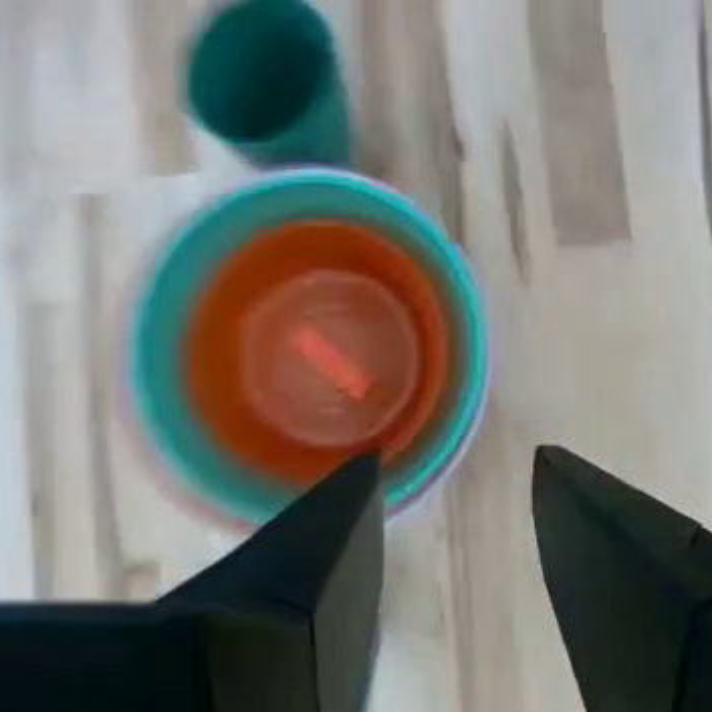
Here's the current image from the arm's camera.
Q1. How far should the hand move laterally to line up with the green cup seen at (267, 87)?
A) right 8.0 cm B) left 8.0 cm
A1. B

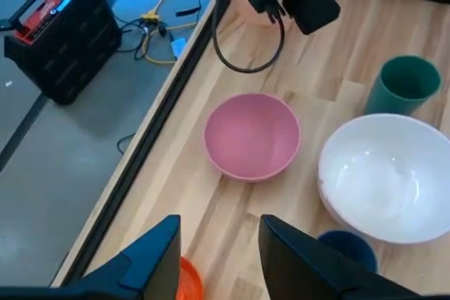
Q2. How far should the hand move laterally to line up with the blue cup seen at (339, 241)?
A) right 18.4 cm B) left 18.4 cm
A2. A

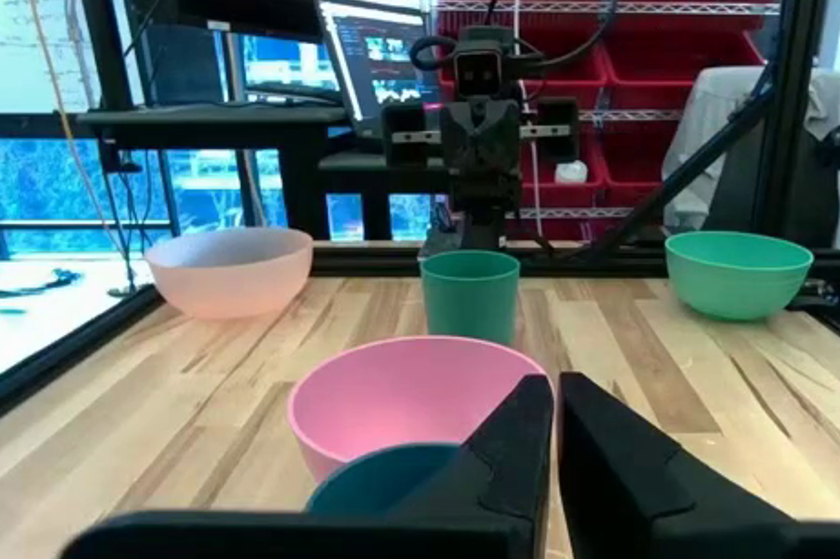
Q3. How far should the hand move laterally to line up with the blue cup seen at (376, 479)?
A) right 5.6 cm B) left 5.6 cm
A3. B

